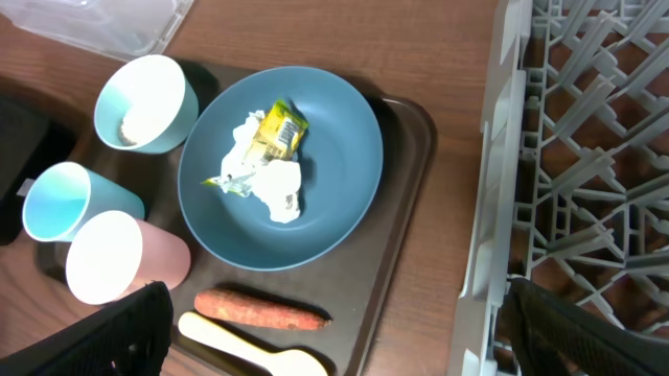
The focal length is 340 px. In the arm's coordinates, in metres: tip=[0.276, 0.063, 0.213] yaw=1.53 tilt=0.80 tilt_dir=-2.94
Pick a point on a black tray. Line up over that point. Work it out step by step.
Black tray: pixel (340, 282)
Spot straight below the gripper: (392, 308)
Offset right in the image ≈ -0.046 m
Offset up in the image ≈ 0.022 m
Image right, in the arm's axes = (cos(yaw), sin(yaw)) = (cos(1.53), sin(1.53)) = (0.041, 0.999)
Image up, in the arm's axes = (-sin(yaw), cos(yaw)) = (-0.999, 0.041)
Move = offset right × image right + offset up × image up = -0.046 × (0.041, 0.999) + 0.022 × (-0.999, 0.041) = (-0.024, -0.045) m
New position = tip + move = (0.276, 0.063) + (-0.024, -0.045) = (0.252, 0.018) m
Distance to move = √((-0.024)² + (-0.045)²) = 0.051 m
Already lined up (within 0.02 m)? 0.051 ≥ 0.02, so no
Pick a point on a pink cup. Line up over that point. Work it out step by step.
Pink cup: pixel (127, 254)
Spot straight below the gripper: (392, 308)
Offset right in the image ≈ -0.214 m
Offset up in the image ≈ 0.040 m
Image right, in the arm's axes = (cos(yaw), sin(yaw)) = (cos(1.53), sin(1.53)) = (0.041, 0.999)
Image up, in the arm's axes = (-sin(yaw), cos(yaw)) = (-0.999, 0.041)
Move = offset right × image right + offset up × image up = -0.214 × (0.041, 0.999) + 0.040 × (-0.999, 0.041) = (-0.049, -0.212) m
New position = tip + move = (0.276, 0.063) + (-0.049, -0.212) = (0.227, -0.149) m
Distance to move = √((-0.049)² + (-0.212)²) = 0.218 m
Already lined up (within 0.02 m)? 0.218 ≥ 0.02, so no
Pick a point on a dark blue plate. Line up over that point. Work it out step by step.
Dark blue plate: pixel (258, 244)
Spot straight below the gripper: (392, 308)
Offset right in the image ≈ -0.124 m
Offset up in the image ≈ 0.057 m
Image right, in the arm's axes = (cos(yaw), sin(yaw)) = (cos(1.53), sin(1.53)) = (0.041, 0.999)
Image up, in the arm's axes = (-sin(yaw), cos(yaw)) = (-0.999, 0.041)
Move = offset right × image right + offset up × image up = -0.124 × (0.041, 0.999) + 0.057 × (-0.999, 0.041) = (-0.062, -0.122) m
New position = tip + move = (0.276, 0.063) + (-0.062, -0.122) = (0.214, -0.059) m
Distance to move = √((-0.062)² + (-0.122)²) = 0.137 m
Already lined up (within 0.02 m)? 0.137 ≥ 0.02, so no
